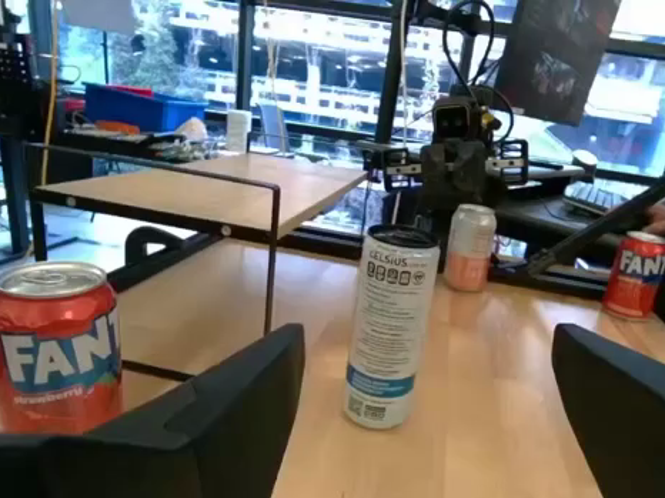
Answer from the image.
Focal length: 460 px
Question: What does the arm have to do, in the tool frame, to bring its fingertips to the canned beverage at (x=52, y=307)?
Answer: 19.4 centimetres left / 5.5 centimetres down / 13.2 centimetres forward

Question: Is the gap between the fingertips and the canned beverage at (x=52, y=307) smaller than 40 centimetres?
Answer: yes

